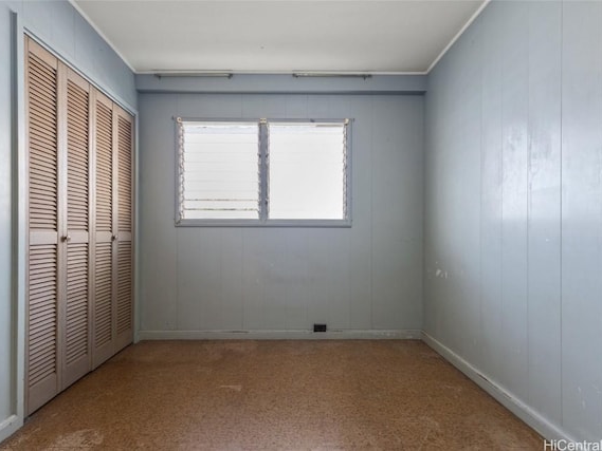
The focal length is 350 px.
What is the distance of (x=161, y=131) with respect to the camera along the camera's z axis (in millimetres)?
3497

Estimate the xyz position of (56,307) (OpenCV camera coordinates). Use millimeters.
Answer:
(-1582, 534, 2212)

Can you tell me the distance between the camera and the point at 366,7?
2449 mm

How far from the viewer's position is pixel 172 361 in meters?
2.92

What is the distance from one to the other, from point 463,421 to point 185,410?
1.67 metres

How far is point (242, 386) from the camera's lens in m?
2.48

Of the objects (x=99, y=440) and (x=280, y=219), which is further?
(x=280, y=219)

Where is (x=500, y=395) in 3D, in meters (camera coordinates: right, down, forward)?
(1.27, 1.08, 2.25)

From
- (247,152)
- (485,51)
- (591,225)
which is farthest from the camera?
(247,152)

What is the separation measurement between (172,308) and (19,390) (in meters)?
1.64

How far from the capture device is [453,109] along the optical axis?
116 inches

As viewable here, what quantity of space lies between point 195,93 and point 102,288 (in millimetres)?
2063

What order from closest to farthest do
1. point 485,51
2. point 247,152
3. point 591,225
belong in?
point 591,225 < point 485,51 < point 247,152

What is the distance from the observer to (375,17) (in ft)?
8.41

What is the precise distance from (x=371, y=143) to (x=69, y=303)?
117 inches

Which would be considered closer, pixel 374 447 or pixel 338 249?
pixel 374 447

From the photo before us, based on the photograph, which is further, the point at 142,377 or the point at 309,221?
the point at 309,221

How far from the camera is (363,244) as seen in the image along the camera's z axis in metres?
3.58

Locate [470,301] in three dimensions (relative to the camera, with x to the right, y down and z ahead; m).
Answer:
(1.27, 0.57, 2.66)

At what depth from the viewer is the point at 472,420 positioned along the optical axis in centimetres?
208

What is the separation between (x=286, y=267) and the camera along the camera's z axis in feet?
11.7

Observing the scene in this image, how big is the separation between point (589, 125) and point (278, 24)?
82.1 inches

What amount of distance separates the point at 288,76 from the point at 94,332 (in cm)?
285
